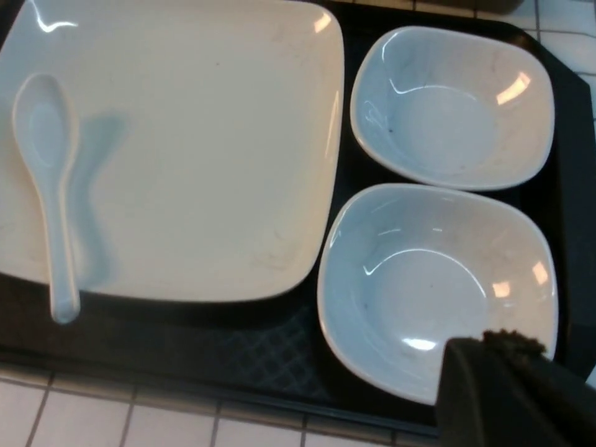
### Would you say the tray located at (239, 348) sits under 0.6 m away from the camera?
Yes.

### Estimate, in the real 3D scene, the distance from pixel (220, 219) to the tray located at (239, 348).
About 0.087 m.

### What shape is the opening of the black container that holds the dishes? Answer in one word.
Rectangular

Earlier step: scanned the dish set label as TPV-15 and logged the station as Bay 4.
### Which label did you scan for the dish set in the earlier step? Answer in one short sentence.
The dish set label was scanned as TPV-15.

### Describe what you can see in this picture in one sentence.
A white plate with a white spoon lying on it sits beside two white bowls in a black tray on a tiled surface, with part of a dark gripper at the lower right.

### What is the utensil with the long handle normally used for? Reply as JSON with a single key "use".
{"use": "scooping up and eating soup or other food"}

